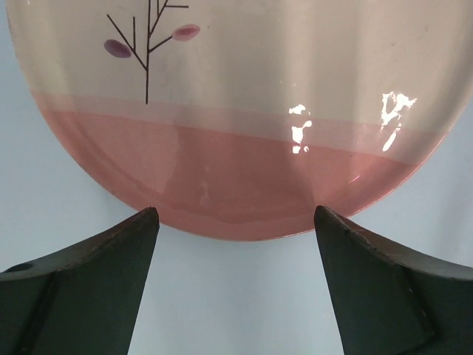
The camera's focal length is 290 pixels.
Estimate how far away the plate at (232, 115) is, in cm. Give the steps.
True span ≈ 19.9 cm
Edge pixels: (46, 120), (454, 120)
Apparent span = 454 − 46 = 408 px
Distance = focal length × true span / apparent span = 290 × 19.9 / 408 = 14.1 cm
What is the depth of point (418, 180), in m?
0.156
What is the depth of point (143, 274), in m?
0.126
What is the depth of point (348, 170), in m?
0.150
